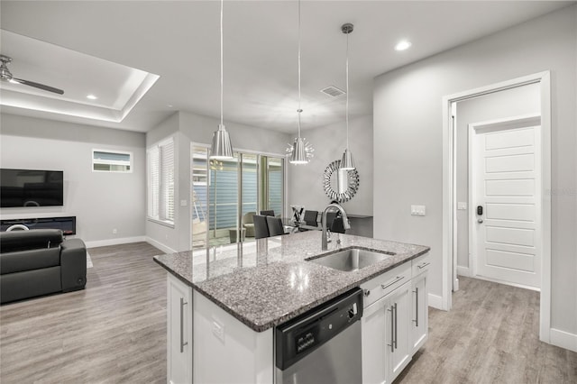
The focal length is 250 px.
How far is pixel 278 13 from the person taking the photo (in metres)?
2.27

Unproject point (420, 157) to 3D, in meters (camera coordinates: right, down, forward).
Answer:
(1.57, -0.41, 3.03)

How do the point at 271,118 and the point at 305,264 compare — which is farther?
the point at 271,118

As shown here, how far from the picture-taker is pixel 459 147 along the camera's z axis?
4.04 metres

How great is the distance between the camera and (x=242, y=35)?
2.59 metres

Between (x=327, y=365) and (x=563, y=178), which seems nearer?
(x=327, y=365)

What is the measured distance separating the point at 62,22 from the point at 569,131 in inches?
182

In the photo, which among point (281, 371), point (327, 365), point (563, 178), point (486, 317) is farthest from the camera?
point (486, 317)

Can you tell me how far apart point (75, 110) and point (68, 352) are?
5.07 m

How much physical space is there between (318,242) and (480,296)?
8.31ft

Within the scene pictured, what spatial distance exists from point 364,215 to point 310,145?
7.80 ft

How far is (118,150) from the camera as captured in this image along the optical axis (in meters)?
6.46

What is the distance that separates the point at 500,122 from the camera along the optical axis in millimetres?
3637

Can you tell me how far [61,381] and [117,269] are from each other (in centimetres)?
291

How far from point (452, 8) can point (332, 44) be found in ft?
3.58

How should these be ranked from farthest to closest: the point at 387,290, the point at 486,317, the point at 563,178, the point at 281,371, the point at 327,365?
the point at 486,317 > the point at 563,178 > the point at 387,290 > the point at 327,365 > the point at 281,371

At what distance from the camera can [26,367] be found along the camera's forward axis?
6.48ft

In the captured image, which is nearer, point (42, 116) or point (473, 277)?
point (473, 277)

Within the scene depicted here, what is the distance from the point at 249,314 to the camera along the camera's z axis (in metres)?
1.00

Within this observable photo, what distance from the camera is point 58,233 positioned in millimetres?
3344

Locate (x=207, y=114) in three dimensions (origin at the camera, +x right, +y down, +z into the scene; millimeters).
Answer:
(-1672, -1597, 5281)

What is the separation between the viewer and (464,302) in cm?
307

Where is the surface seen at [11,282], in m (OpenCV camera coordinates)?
(-3.28, 1.07, 3.02)
